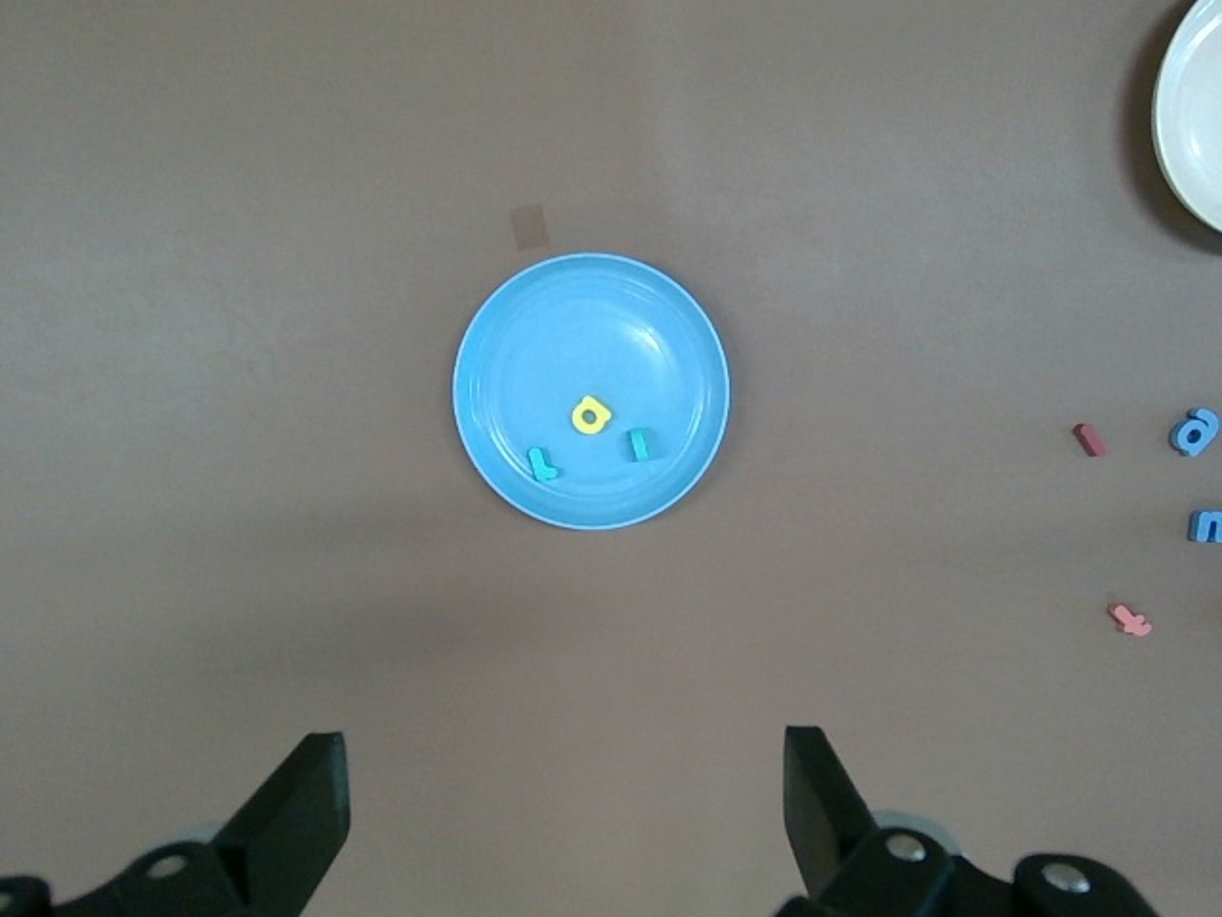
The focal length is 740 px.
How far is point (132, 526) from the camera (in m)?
0.57
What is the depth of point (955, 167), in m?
0.53
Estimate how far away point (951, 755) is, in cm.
59.4
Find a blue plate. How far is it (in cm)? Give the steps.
Position in the image: (587, 325)
Opposite edges: (453, 391), (728, 391)
Apparent span = 728 − 453 = 275 px
Physical span ≈ 19.7 cm
Depth = focal length × physical span / apparent span = 740 × 19.7 / 275 = 53.0 cm
